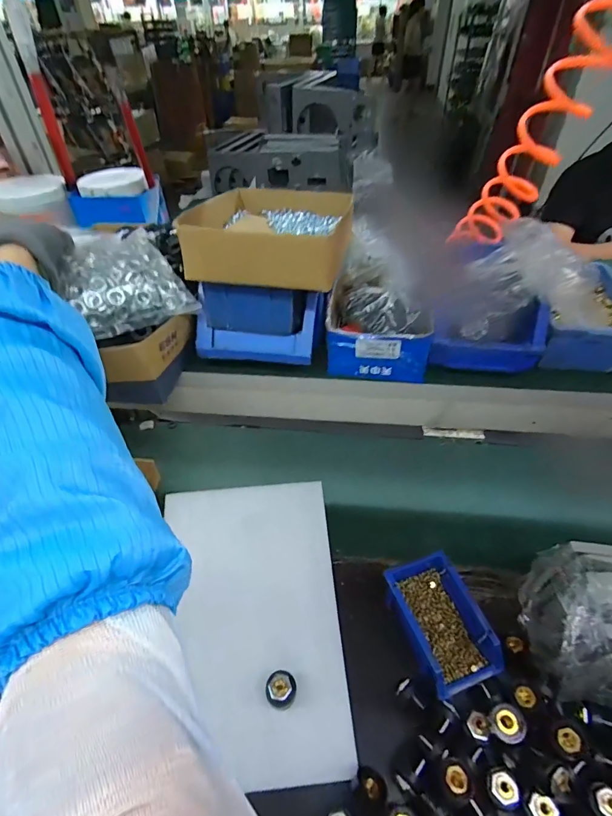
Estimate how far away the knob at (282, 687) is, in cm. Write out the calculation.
Endpoints: (280, 670), (280, 709)
Physical span ≈ 5.2 cm
Span in pixels = 709 - 670 = 39 px
Focal length ≈ 400 px
Distance = focal length * physical span / span in pixels = 400 * 5.2 / 39 = 53.3 cm
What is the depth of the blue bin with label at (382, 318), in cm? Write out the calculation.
Endpoints: (378, 265), (379, 381)
Physical span ≈ 12.0 cm
Span in pixels = sqrt((379 - 378)^2 + (381 - 265)^2) = 116 px
Distance = focal length * physical span / span in pixels = 400 * 12.0 / 116 = 41.4 cm
